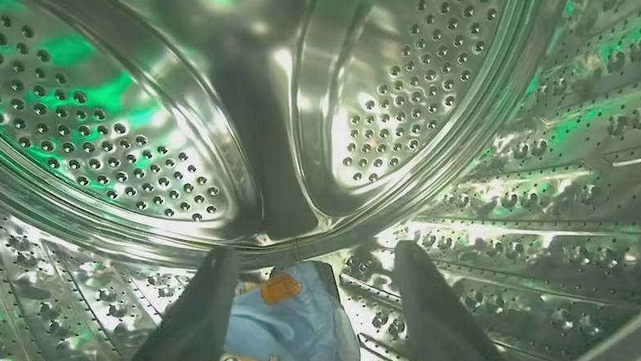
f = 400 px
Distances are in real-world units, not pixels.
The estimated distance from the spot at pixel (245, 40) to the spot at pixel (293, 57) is 3.4 cm.
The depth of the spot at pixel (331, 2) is 27.0 cm.
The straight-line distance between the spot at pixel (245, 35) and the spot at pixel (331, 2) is 6.2 cm.
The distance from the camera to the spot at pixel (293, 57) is 28.0 cm.
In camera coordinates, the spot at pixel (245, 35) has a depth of 26.8 cm.
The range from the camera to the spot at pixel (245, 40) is 27.0 cm.
